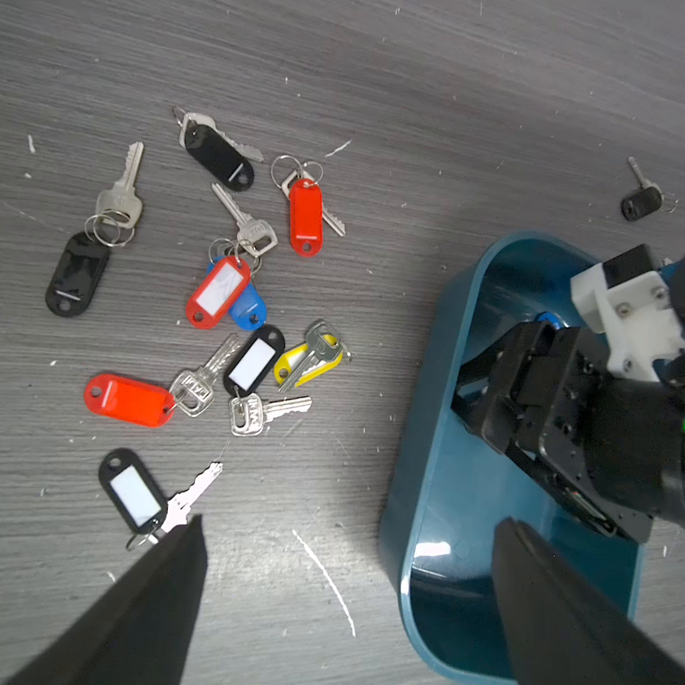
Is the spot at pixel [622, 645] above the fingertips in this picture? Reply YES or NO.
NO
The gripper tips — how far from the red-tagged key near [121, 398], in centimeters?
About 18.0 centimeters
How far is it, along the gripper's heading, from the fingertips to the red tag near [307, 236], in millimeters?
About 199 millimeters
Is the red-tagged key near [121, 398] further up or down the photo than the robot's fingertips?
Up
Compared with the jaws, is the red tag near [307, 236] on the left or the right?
Left
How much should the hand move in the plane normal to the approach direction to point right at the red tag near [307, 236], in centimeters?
Left by 2.2 centimeters and up by 2.4 centimeters
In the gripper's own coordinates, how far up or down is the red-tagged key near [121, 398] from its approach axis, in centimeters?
Down by 4.4 centimeters
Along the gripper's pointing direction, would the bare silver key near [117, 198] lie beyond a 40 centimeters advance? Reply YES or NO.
NO
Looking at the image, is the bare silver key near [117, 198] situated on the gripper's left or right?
Left
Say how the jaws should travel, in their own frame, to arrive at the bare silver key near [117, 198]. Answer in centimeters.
Left by 13.5 centimeters, up by 5.1 centimeters and forward by 17.9 centimeters
